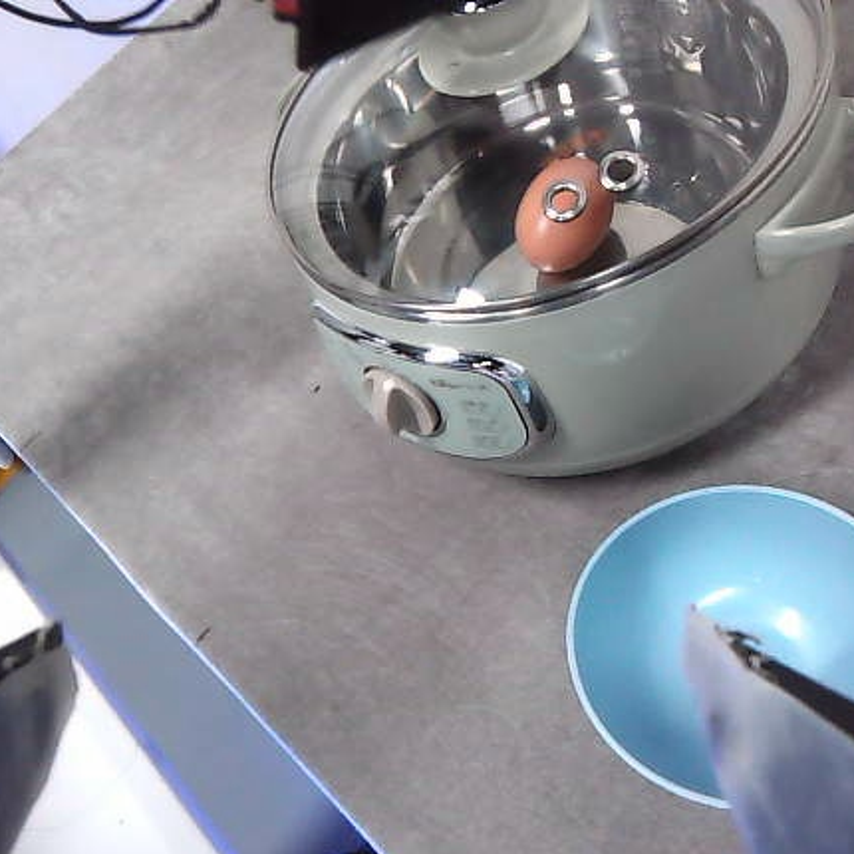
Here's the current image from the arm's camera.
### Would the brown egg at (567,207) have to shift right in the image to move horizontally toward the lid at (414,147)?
no

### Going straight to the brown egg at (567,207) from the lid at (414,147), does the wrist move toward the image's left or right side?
right

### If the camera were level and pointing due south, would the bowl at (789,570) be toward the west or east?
west

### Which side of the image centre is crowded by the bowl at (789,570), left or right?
right

